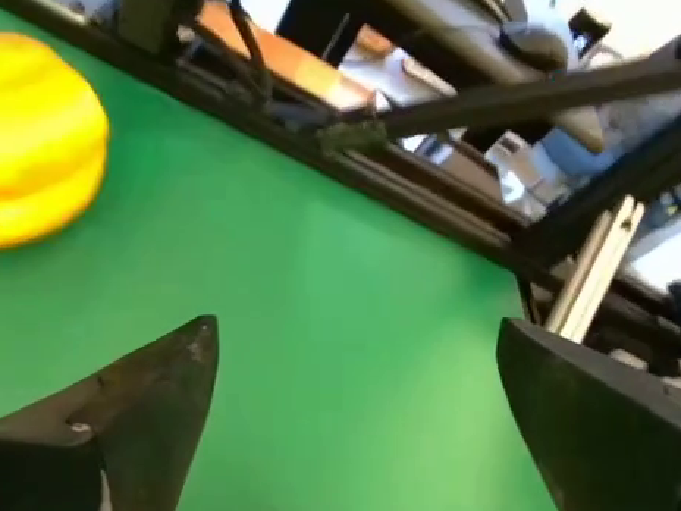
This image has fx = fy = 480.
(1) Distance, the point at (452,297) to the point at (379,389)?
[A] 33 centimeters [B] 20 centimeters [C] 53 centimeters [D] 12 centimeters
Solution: [D] 12 centimeters
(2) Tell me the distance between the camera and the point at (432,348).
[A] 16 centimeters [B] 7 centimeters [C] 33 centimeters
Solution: [C] 33 centimeters
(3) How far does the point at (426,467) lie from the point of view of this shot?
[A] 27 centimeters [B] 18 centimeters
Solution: [A] 27 centimeters
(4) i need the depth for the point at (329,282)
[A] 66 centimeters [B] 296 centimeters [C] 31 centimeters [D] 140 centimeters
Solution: [C] 31 centimeters
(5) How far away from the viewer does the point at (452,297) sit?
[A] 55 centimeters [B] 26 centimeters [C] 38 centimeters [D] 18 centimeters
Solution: [C] 38 centimeters
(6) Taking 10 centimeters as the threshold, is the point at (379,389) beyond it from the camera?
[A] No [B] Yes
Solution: [B] Yes
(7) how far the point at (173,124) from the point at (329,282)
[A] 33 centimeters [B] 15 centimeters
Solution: [B] 15 centimeters
